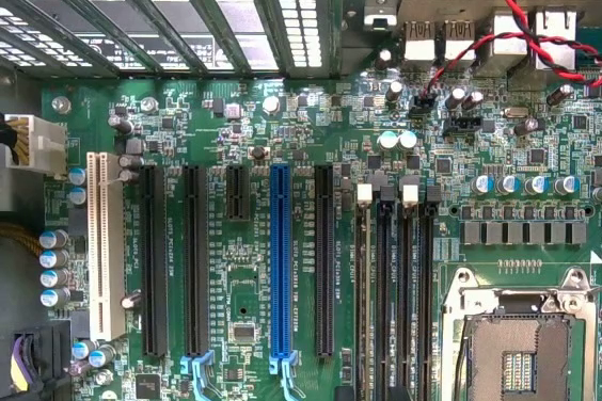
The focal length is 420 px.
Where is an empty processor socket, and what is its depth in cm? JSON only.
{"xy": [520, 370], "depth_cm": 20.7}
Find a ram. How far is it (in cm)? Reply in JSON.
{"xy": [366, 333], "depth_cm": 20.6}
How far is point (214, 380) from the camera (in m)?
0.21
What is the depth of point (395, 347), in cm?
20.6
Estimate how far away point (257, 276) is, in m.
0.21
